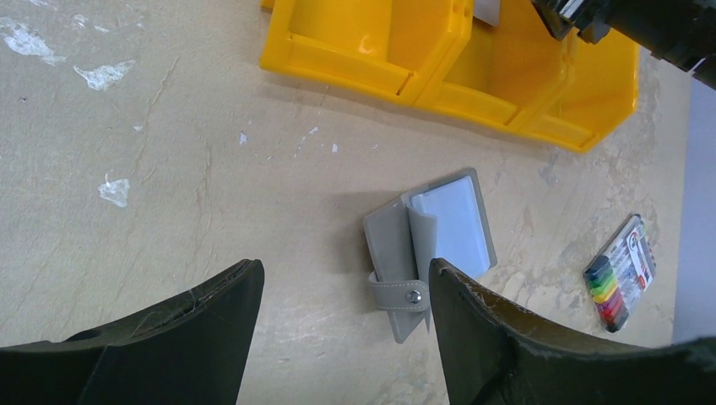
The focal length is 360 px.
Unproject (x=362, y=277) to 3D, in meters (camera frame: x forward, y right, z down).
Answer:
(0.306, -0.001, 0.060)

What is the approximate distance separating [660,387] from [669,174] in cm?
69.4

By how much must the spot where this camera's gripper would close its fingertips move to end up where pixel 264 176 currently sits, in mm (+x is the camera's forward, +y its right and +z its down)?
(116, -64, -46)

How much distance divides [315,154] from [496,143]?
0.201m

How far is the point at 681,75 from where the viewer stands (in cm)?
57.7

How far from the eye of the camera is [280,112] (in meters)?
0.269

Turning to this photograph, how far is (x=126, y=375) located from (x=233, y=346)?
0.178 feet

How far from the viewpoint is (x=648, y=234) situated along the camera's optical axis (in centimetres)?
53.6

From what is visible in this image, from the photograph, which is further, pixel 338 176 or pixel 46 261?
pixel 338 176

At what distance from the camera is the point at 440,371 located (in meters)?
0.349

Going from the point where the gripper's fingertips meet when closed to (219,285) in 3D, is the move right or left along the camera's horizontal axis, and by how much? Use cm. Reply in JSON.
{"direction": "left", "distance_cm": 3.5}

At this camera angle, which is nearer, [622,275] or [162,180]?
[162,180]

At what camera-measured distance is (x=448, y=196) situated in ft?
1.086

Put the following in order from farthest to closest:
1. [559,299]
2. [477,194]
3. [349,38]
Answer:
1. [559,299]
2. [477,194]
3. [349,38]

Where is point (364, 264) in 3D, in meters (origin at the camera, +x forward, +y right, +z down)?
(0.306, 0.001, 0.049)

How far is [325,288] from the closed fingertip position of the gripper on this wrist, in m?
0.149

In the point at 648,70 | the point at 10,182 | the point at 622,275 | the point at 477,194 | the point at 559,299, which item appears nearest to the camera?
the point at 10,182

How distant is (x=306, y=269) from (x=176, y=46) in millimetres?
178

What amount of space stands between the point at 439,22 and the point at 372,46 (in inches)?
2.70

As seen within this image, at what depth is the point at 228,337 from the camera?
110 mm

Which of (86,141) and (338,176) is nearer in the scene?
(86,141)

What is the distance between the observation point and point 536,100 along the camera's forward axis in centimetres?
31.7

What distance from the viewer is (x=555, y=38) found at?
274mm

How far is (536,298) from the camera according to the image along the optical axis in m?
0.415

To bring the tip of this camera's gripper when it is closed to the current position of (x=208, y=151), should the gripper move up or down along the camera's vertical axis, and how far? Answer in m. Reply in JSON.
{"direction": "up", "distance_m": 0.062}

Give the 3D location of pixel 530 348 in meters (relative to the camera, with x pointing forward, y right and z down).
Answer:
(0.063, 0.029, 0.025)

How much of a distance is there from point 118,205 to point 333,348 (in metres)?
0.187
